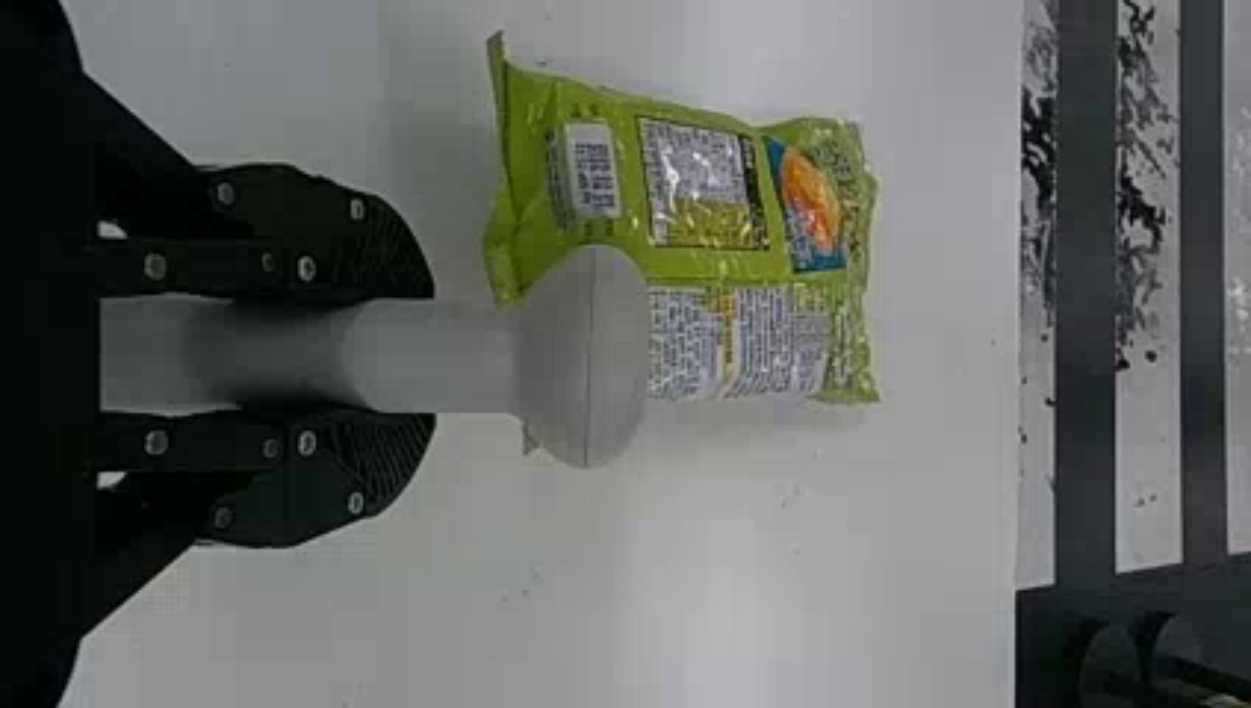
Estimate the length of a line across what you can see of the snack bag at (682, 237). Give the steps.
Actual span ≈ 13.2 cm
Opposite edges: (677, 400), (686, 108)
Span in pixels = √((686 − 677)² + (400 − 108)²) = 292 px
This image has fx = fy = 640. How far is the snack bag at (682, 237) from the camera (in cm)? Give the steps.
Distance from the camera = focal length × actual span / span in pixels = 640 × 13.2 / 292 = 28.9 cm
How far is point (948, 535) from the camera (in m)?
0.437
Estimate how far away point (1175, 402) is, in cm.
210.2
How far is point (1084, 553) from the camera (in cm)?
182.4
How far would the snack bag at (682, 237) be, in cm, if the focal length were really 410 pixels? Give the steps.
Distance from the camera = focal length × actual span / span in pixels = 410 × 13.2 / 292 = 18.5 cm
